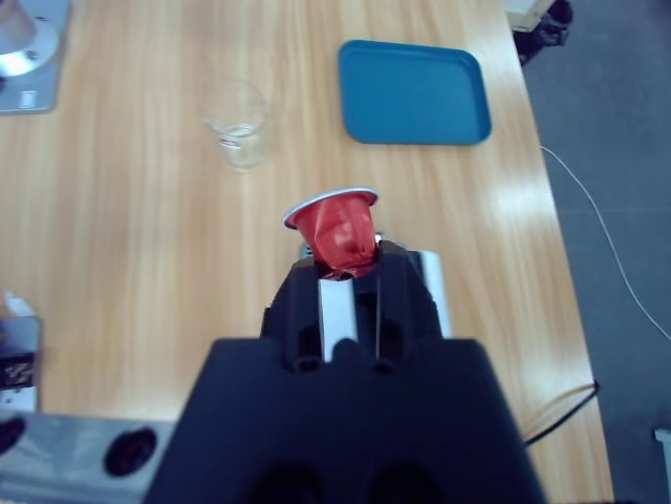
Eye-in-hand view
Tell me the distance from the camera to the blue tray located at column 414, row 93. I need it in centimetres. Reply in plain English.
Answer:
The estimated depth of the blue tray located at column 414, row 93 from the camera is 48.4 centimeters.
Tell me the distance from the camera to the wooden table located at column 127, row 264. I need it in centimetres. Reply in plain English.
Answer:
The estimated depth of the wooden table located at column 127, row 264 from the camera is 36.3 centimeters.
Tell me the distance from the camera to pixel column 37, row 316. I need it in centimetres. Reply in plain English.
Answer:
The estimated depth of pixel column 37, row 316 from the camera is 33.4 centimeters.
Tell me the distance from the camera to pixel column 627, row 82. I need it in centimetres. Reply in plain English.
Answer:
The estimated depth of pixel column 627, row 82 from the camera is 175.1 centimeters.
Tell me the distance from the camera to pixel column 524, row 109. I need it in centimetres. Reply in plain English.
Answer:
The estimated depth of pixel column 524, row 109 from the camera is 52.1 centimeters.
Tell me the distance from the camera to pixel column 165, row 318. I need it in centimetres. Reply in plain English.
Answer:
The estimated depth of pixel column 165, row 318 from the camera is 36.0 centimeters.
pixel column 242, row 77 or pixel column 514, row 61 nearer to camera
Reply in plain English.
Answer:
Between pixel column 514, row 61 and pixel column 242, row 77, the nearer to the camera turns out to be pixel column 242, row 77.
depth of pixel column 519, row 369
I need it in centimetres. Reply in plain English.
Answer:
From where the picture was taken, pixel column 519, row 369 is about 43.0 centimeters away.
